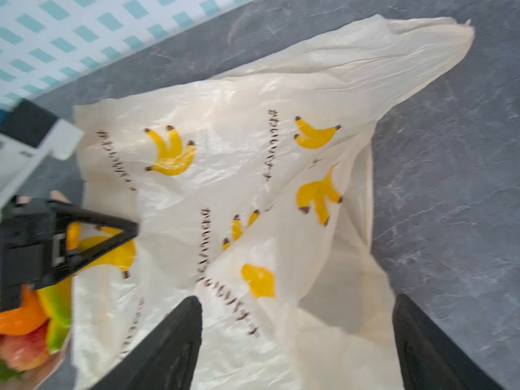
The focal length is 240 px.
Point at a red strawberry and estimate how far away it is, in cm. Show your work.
Position in the image: (25, 353)
Edge pixels: (22, 335), (33, 368)
Size in pixels = √((33 − 22)² + (368 − 335)²) = 35 px
Real size ≈ 4.1 cm
Depth = focal length × real size ÷ size in pixels = 240 × 4.1 ÷ 35 = 28.1 cm
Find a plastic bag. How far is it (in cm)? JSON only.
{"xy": [233, 160], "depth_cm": 31.5}
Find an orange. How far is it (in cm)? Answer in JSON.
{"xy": [18, 321], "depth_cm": 29.2}
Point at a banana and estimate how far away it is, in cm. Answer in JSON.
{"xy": [173, 161], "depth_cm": 31.4}
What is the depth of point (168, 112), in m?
0.308
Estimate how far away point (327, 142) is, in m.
0.301
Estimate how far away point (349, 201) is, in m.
0.285
